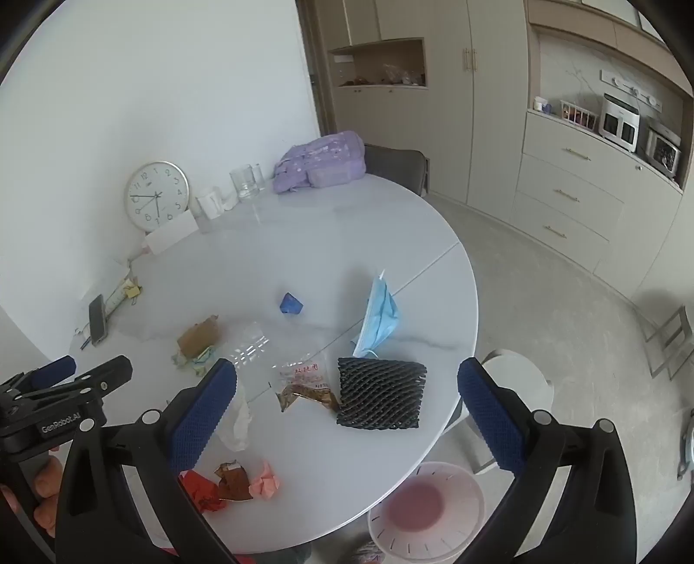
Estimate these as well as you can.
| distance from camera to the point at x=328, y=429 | 14 inches |
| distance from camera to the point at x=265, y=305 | 21 inches |
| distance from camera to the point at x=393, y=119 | 80 inches |
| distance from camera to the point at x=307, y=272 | 23 inches |
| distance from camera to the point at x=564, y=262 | 57 inches |
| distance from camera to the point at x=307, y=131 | 40 inches |
